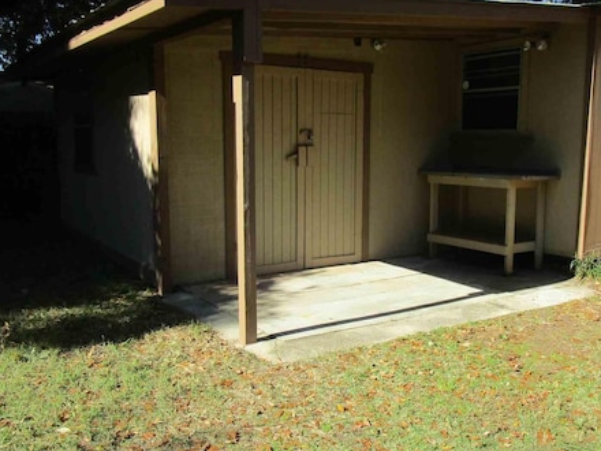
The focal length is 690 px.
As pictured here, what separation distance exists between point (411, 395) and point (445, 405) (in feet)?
0.72

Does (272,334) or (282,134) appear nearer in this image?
(272,334)

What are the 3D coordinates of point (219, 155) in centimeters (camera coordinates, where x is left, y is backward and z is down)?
(74, -646, -65)

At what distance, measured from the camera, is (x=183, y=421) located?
362cm

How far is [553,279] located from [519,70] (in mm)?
2193

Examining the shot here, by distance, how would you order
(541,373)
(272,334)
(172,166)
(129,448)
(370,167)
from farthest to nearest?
(370,167) → (172,166) → (272,334) → (541,373) → (129,448)

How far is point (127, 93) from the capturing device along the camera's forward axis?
22.2ft

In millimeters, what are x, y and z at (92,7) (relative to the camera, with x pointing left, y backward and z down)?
(3754, -12874, -3944)

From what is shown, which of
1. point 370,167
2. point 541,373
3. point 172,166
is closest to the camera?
point 541,373

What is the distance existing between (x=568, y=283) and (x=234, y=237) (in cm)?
324

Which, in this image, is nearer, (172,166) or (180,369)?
(180,369)

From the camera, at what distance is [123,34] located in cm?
593

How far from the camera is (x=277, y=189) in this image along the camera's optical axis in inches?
270

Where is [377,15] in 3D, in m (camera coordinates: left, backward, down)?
(-0.56, -4.98, -1.51)

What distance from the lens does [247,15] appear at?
4.43m

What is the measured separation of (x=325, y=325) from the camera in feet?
17.1

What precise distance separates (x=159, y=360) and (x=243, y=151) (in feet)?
4.77

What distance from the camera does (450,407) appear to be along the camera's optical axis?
368cm

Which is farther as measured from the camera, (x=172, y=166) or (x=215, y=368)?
(x=172, y=166)

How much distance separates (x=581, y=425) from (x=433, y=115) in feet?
16.0

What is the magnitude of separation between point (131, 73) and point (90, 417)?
3.87 meters

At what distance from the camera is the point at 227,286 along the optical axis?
6.44 m

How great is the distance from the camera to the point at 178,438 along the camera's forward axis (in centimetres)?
343
